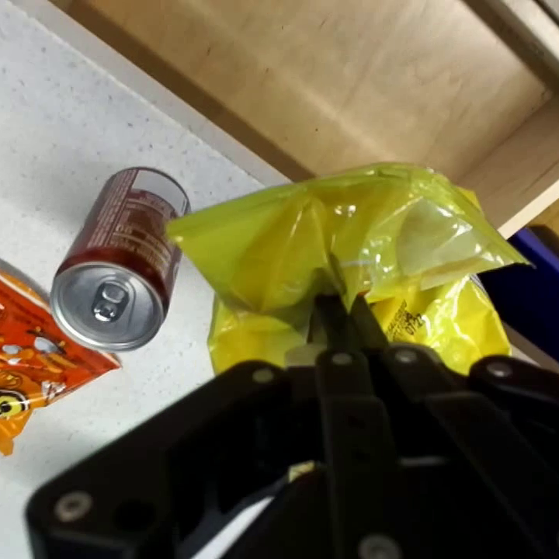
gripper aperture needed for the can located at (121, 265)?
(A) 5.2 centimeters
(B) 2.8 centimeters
A
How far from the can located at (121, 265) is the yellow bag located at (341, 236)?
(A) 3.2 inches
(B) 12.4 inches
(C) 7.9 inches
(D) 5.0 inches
D
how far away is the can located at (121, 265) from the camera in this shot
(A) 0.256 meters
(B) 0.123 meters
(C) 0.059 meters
A
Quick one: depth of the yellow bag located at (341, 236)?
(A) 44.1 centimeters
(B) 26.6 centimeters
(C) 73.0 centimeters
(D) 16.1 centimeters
D
